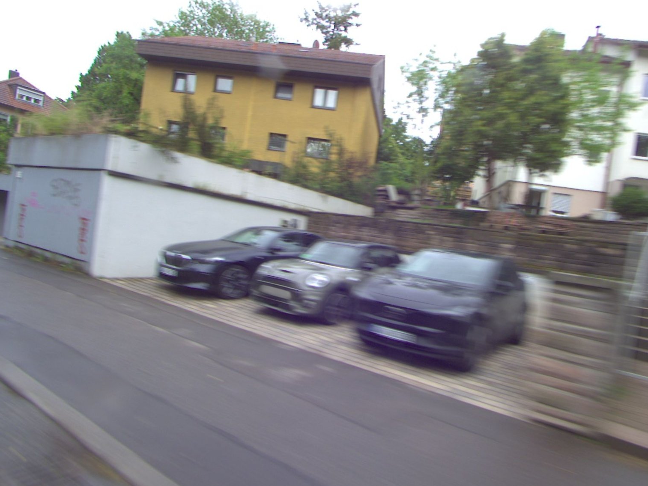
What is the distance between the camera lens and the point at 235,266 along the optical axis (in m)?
8.58

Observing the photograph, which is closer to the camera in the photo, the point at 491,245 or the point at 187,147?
the point at 491,245

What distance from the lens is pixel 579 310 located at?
12.0 feet

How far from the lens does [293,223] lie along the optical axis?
1350 centimetres

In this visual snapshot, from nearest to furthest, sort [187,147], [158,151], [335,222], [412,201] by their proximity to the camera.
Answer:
[158,151] < [187,147] < [335,222] < [412,201]

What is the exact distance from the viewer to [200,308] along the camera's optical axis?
24.5ft

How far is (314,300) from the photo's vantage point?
6939 millimetres

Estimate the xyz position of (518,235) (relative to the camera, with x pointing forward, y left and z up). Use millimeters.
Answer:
(9735, -4641, 179)

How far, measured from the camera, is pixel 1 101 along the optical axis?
3636 centimetres

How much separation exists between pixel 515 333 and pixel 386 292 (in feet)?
9.20

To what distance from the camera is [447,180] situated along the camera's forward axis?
77.6 ft

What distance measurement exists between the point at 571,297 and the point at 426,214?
12.4 metres

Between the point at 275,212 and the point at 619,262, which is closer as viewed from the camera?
the point at 619,262

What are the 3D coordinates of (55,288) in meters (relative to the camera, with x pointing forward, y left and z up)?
(7.89, 4.75, -0.79)

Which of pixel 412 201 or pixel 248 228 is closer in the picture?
pixel 248 228

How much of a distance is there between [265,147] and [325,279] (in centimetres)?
1703

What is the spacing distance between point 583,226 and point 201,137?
446 inches

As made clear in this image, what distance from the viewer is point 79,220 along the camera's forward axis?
998 cm

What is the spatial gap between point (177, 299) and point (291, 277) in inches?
91.9

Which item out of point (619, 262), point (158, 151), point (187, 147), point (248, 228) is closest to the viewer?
point (619, 262)

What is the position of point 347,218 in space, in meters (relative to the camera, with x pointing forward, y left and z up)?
(13.02, -0.73, 0.72)

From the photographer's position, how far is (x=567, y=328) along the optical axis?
12.1 feet

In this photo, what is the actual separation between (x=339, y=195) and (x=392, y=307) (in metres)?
10.9
